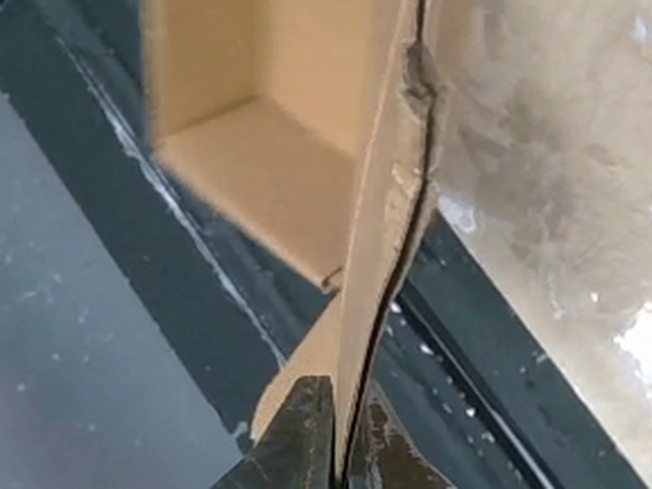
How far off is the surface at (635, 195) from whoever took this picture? approx. 34.9cm
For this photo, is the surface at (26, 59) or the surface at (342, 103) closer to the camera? the surface at (342, 103)
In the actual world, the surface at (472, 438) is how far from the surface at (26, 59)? approx. 29.7cm
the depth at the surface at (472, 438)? approx. 38.7cm
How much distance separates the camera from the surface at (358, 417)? approx. 11.2cm
